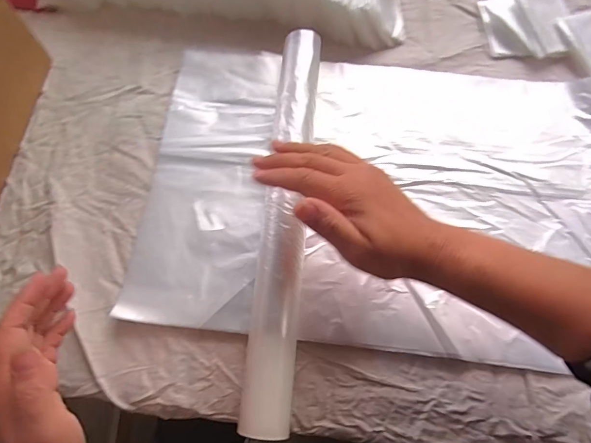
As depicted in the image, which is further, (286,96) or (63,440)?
(286,96)

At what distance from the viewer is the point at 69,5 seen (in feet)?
1.502

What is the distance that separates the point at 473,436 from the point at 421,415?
4.4 cm

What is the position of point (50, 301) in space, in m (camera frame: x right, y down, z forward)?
(-0.175, 0.057, 0.259)

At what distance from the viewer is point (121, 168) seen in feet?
1.263

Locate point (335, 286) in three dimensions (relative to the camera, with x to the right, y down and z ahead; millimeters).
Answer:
(36, 60, 338)

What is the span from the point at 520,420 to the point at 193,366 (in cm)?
27.8

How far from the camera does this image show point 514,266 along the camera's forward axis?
9.48 inches

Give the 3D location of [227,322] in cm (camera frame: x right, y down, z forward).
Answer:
(-6.0, 8.9, 32.3)

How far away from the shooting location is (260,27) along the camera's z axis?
458 millimetres

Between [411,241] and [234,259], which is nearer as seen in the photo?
[411,241]

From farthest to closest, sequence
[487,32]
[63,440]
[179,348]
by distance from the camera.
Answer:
[487,32] → [179,348] → [63,440]

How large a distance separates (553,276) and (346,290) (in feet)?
0.508

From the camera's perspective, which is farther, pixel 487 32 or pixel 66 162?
pixel 487 32

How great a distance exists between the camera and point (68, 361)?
0.324 metres

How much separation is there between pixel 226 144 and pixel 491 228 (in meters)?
0.277

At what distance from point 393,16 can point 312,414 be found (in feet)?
1.471

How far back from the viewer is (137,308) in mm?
318

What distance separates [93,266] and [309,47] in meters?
0.307

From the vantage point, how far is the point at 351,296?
1.100 feet

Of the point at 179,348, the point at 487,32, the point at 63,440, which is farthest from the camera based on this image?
the point at 487,32

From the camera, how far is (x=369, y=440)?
12.13 inches

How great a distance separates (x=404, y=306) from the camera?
33.5 cm
